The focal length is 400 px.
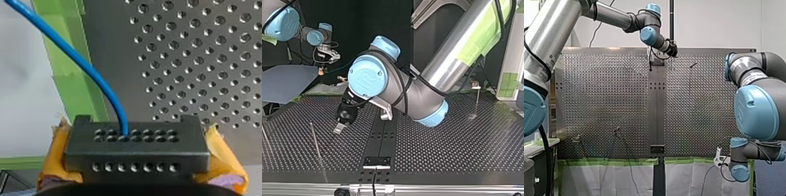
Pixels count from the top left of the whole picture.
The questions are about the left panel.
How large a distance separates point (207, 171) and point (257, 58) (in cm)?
25.8

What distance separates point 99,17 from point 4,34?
9.3cm

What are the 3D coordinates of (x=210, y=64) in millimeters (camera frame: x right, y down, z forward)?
(72, -30, 359)

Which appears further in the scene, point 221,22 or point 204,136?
point 221,22

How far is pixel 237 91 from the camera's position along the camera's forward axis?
378mm

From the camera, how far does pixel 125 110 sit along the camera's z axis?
0.409 meters

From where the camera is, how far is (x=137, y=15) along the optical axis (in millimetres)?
329

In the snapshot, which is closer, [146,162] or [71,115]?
[146,162]

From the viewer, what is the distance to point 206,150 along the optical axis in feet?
0.367

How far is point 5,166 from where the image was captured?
20.12 inches

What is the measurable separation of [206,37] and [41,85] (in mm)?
170

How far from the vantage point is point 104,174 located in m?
0.113

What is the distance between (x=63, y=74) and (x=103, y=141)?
0.276 m

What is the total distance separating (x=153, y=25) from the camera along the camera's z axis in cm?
33.5

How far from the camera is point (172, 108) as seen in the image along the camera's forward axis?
402 mm

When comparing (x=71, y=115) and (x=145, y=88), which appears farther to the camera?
(x=71, y=115)

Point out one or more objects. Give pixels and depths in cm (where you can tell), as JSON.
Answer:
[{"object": "blue cable", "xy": [12, 1]}, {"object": "black perforated block", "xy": [138, 140], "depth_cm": 11.8}]

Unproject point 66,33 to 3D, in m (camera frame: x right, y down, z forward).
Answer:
(-0.057, -0.057, 0.349)
